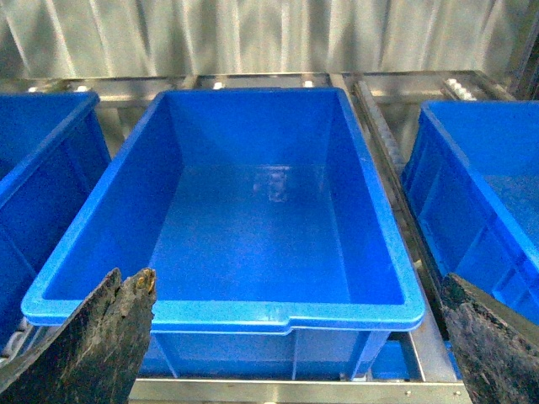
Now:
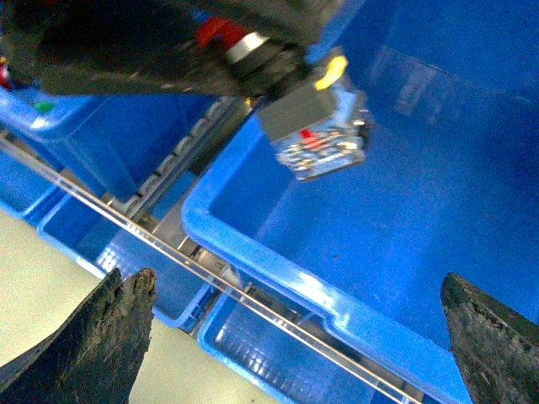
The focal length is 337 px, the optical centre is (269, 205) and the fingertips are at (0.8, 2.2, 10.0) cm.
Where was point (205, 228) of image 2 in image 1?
[41, 308]
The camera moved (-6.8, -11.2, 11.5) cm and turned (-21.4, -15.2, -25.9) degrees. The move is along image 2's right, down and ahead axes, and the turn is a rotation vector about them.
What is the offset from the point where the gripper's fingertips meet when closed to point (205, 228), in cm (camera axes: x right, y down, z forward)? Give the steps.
Same point in image 1: (41, 308)
Lens distortion: small
Without the rotation = (41, 308) rotated by (21.4, 15.2, 25.9) degrees = (159, 100)
Parallax in y = 100 - 228 = -128 px
Pixels from centre = 100 - 205 = -105 px
Depth = (focal length · move down - pixels from centre · move ahead) / parallax = (337 · (-11.2) - (-105) · 11.5) / (-128) = (-3774.4 - (-1207.5)) / (-128) = -2566.9 / (-128) = 20.1 cm
Right of the camera = (x - centre x) · depth / focal length = (205 - 269) · 20.1 / 337 = -3.8 cm
Down from the camera = (y - centre y) · depth / focal length = (228 - 205) · 20.1 / 337 = 1.4 cm
From the fingertips = (right, down, depth) - fingertips = (-3.8, 1.4, 20.1) - (0.8, 2.2, 10.0) = (-4.6, -0.8, 10.1) cm
Is that point where the fingertips would close? no
